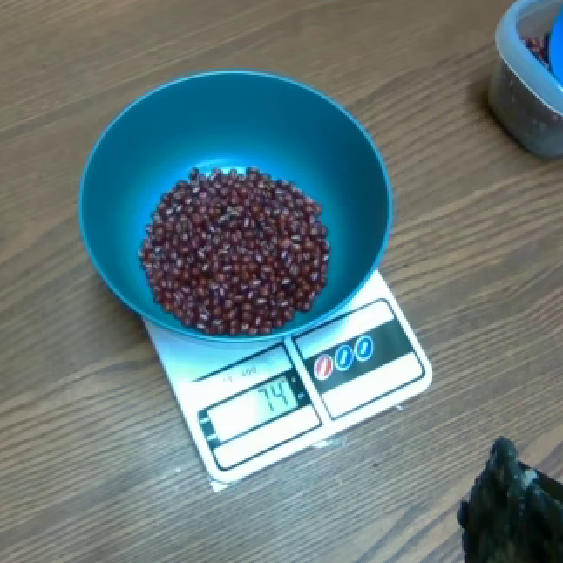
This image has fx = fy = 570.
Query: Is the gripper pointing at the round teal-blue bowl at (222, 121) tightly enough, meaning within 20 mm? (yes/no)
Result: Yes
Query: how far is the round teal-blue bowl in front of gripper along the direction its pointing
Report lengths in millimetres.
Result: 299
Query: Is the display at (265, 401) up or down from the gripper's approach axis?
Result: down
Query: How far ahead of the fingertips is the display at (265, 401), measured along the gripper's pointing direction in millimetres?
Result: 206
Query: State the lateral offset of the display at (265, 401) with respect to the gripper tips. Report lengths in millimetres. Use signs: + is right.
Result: 33
